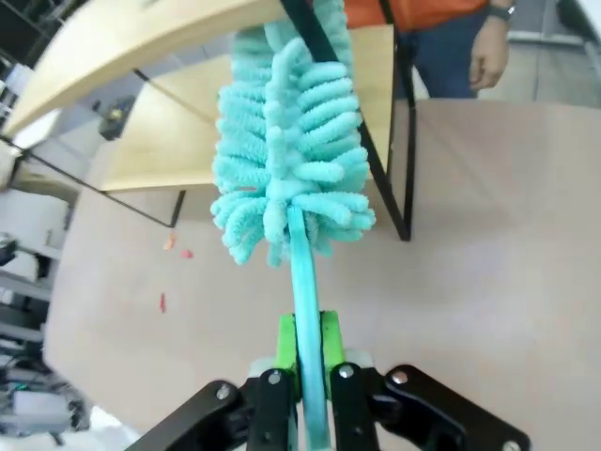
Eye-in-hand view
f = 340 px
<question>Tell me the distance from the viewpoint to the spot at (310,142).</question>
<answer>6.0 in</answer>
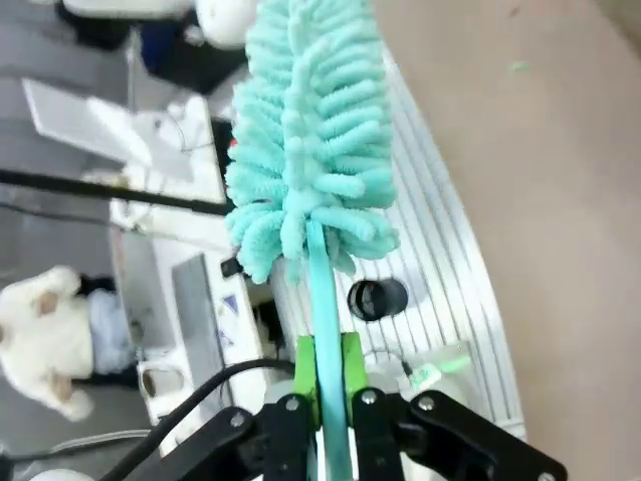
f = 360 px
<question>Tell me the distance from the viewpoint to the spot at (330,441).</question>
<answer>4.8 in</answer>
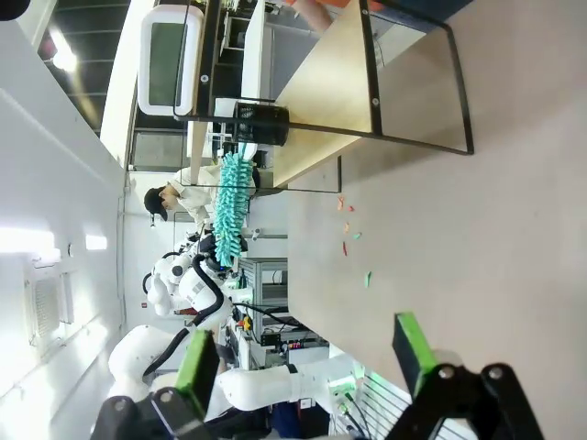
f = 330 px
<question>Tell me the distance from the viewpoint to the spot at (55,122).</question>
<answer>96.9 in</answer>
